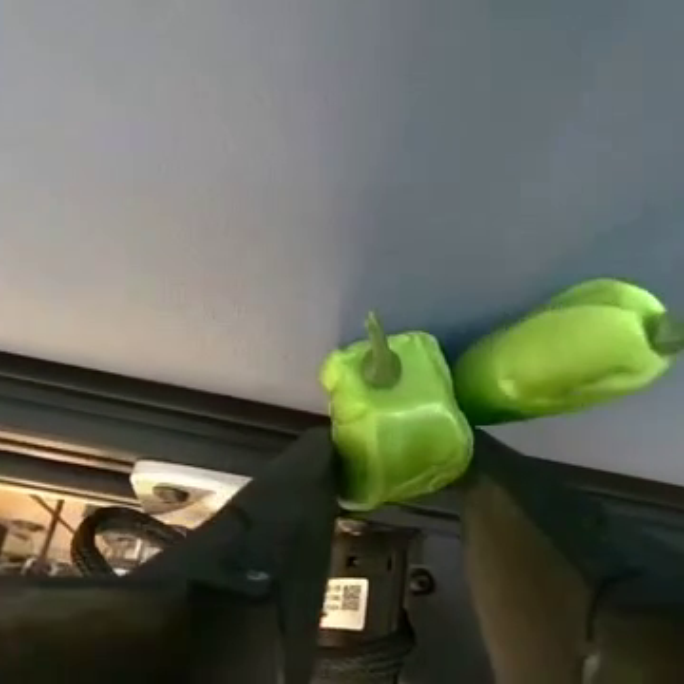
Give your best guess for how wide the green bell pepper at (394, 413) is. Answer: 0.8 in.
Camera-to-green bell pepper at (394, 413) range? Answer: 3.6 in.
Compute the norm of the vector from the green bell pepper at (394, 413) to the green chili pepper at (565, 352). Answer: 1.1 in.
